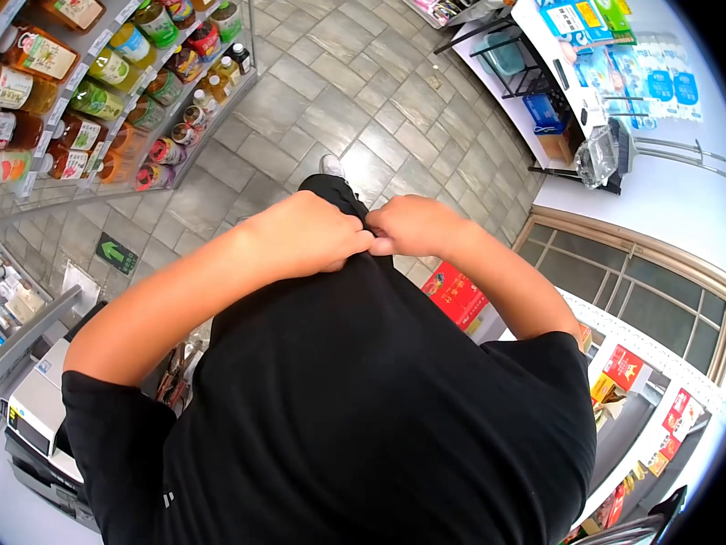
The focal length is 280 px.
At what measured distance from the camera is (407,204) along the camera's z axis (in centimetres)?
34.8

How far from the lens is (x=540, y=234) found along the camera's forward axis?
6.014 feet

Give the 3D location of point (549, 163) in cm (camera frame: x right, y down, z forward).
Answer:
(149.2, -82.5, 170.2)

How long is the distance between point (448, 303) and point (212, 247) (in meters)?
1.46

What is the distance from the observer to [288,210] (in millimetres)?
251

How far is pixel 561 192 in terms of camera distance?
173.6cm

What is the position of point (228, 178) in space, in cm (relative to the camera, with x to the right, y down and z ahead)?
(-65.0, -46.2, 119.4)

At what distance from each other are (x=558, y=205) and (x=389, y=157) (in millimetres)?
1476

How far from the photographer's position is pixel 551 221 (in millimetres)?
1774

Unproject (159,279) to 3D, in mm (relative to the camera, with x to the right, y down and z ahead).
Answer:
(-167, 6, 186)

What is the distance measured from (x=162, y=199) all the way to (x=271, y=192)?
57.5cm

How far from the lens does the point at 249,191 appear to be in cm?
126.7

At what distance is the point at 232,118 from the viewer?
3.632ft

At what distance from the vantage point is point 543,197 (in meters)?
1.87

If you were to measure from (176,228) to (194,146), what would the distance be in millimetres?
443

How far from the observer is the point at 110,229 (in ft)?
3.38

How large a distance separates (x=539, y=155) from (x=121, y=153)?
2408 mm

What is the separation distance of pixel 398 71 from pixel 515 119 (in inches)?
33.99
